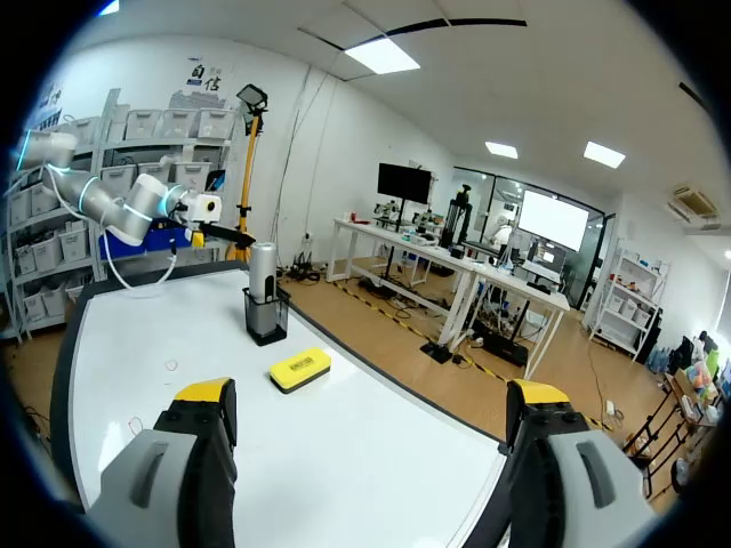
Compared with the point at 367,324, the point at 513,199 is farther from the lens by 8.3 feet.
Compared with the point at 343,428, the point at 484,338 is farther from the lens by 5.9 feet.
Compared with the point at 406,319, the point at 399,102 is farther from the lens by 2.0 feet.
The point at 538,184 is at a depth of 13.7 feet.
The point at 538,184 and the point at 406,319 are 15.3 feet apart.
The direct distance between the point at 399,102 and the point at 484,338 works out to 11.3 feet.
